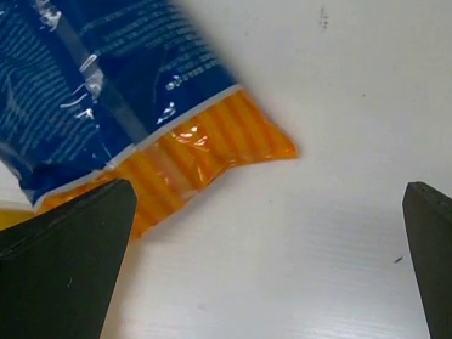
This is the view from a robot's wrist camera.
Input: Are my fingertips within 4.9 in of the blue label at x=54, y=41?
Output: No.
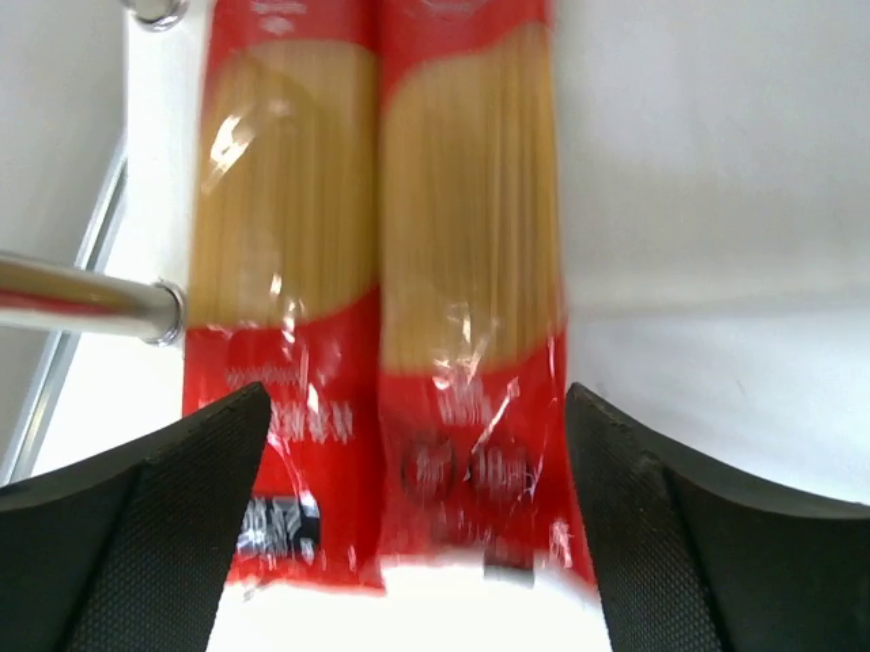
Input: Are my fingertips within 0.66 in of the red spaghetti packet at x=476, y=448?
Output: No.
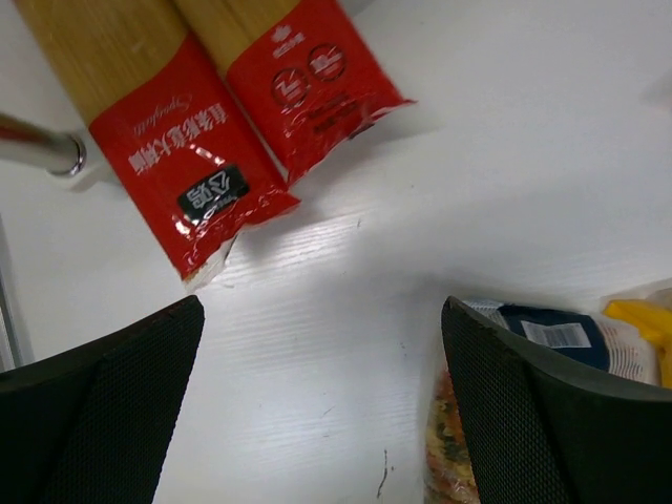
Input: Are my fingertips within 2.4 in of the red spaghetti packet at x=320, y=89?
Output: No.
